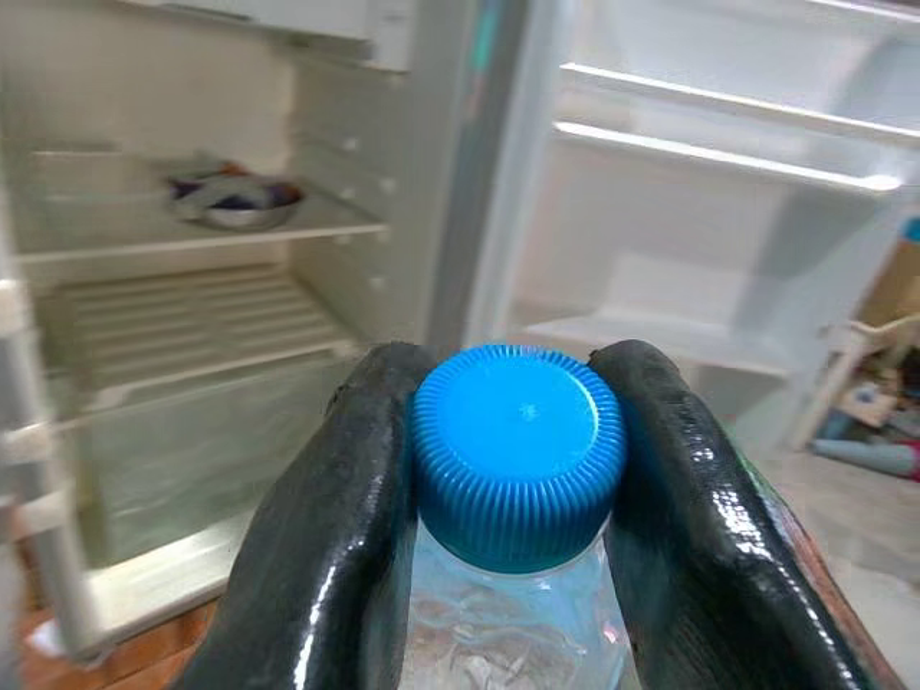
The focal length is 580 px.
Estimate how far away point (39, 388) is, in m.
0.48
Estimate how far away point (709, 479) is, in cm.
6.3
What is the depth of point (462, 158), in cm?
61.1
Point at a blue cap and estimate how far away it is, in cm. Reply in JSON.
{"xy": [519, 431], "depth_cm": 7.5}
